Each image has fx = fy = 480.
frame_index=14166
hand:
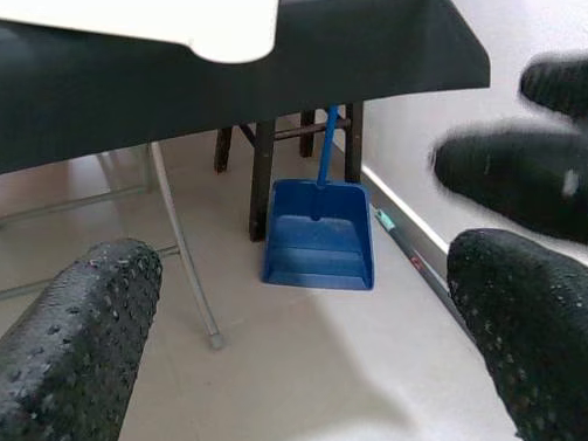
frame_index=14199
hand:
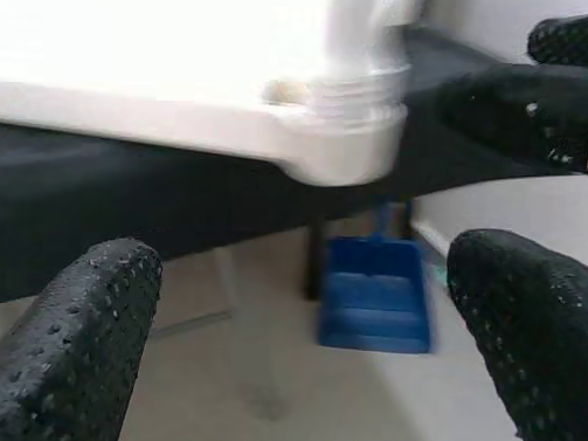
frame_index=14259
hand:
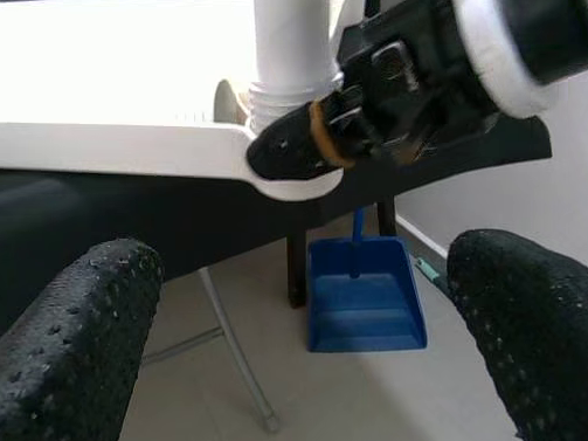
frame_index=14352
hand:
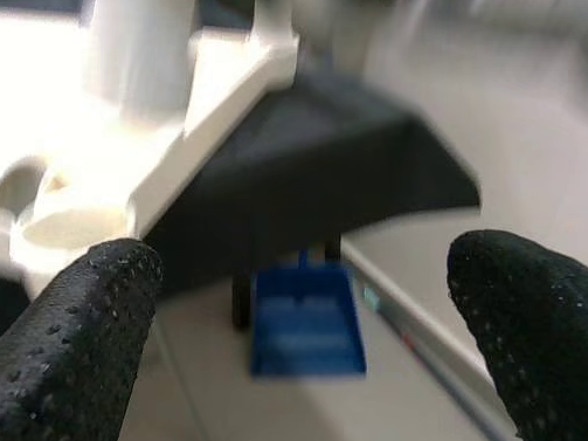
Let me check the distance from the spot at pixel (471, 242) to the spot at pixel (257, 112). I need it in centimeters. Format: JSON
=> {"answer_cm": 38.9}
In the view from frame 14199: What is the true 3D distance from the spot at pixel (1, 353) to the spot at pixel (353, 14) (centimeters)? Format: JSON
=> {"answer_cm": 19.7}
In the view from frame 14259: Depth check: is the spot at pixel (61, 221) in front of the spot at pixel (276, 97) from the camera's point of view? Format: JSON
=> {"answer": false}
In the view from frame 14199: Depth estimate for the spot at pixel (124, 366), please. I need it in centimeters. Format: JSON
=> {"answer_cm": 7.8}
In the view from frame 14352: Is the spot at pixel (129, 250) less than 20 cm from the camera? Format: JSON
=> {"answer": true}
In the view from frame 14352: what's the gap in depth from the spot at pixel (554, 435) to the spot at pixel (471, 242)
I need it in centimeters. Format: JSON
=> {"answer_cm": 2.5}
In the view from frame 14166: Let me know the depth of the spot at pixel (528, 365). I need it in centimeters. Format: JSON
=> {"answer_cm": 7.7}
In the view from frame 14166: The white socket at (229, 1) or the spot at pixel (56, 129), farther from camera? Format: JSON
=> {"answer": "spot at pixel (56, 129)"}
